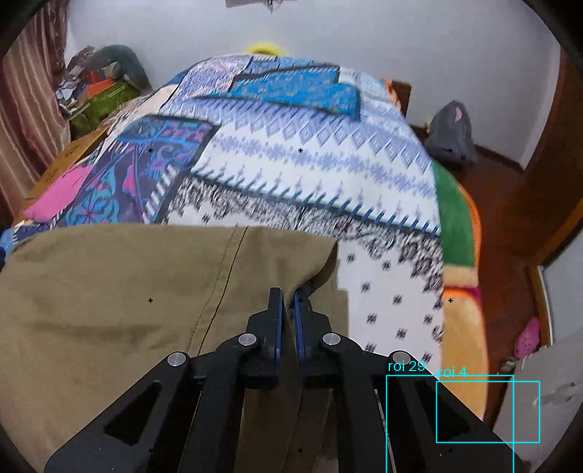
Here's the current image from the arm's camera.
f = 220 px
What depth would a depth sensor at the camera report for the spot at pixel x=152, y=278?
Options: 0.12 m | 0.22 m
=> 0.12 m
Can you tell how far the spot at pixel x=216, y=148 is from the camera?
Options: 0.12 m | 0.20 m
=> 0.20 m
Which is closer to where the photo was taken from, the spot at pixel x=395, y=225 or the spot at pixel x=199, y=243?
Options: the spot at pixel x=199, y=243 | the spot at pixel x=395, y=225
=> the spot at pixel x=199, y=243
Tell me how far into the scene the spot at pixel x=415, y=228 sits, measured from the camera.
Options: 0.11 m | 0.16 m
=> 0.16 m
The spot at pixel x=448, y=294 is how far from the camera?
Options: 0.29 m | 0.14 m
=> 0.14 m
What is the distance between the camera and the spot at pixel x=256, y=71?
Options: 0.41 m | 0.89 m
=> 0.41 m
